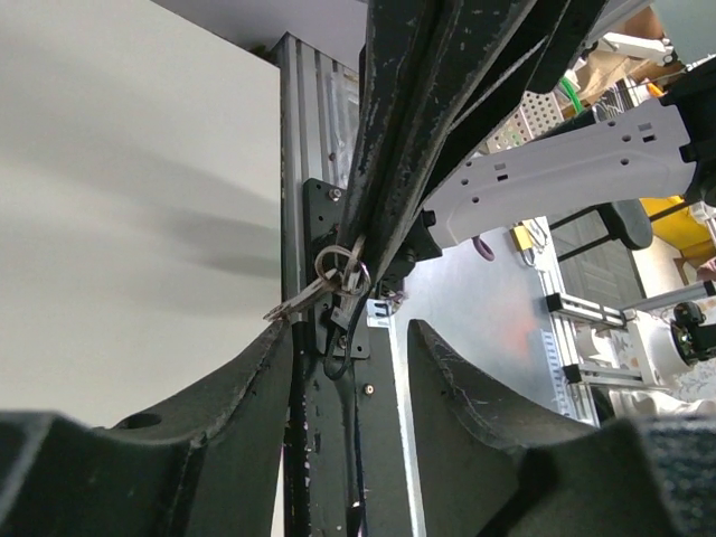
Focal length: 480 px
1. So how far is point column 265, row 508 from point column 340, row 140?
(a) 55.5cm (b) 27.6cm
(a)
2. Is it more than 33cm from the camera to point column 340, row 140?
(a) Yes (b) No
(a)
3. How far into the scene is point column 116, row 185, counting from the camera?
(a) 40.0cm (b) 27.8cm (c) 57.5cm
(a)
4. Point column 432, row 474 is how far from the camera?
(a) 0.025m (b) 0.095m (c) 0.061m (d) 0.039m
(b)
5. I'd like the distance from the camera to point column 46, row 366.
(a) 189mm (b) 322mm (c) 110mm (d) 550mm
(b)
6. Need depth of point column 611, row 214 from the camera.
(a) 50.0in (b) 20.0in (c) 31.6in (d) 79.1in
(d)
